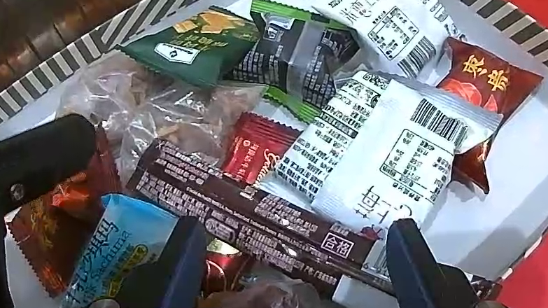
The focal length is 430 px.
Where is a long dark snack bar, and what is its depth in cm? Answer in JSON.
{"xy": [313, 248], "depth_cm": 13.2}
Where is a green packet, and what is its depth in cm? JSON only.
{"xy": [196, 49], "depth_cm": 19.5}
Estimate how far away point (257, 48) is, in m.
0.199
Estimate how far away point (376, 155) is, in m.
0.144
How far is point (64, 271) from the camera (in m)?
0.167
